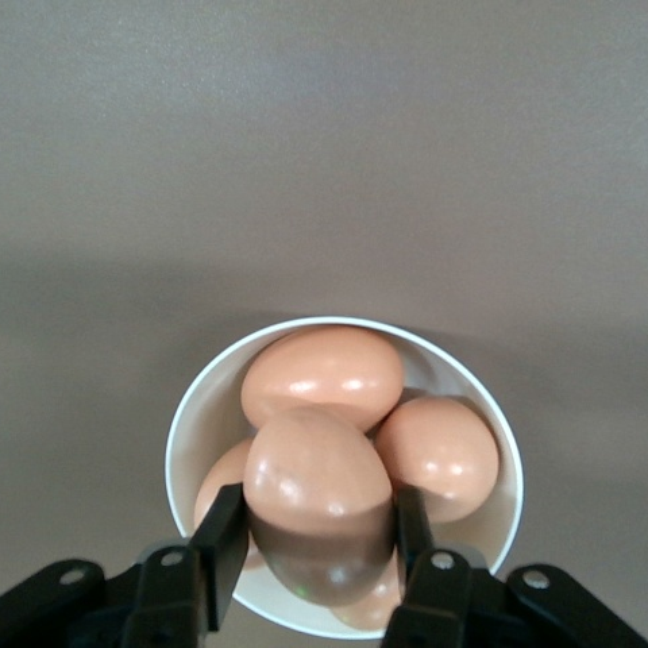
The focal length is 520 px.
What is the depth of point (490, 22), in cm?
17.2
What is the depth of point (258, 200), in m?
0.195
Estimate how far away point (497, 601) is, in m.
0.109
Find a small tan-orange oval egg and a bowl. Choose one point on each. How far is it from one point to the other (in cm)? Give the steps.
Small tan-orange oval egg: at (317, 486), depth ≈ 14.5 cm
Bowl: at (209, 424), depth ≈ 19.1 cm
Difference across the image ≈ 4.4 cm
Depth difference = 19.1 - 14.5 = 4.6 cm
Total distance = √(difference across the image² + depth difference²) = √(4.4² + 4.6²) = 6.4 cm
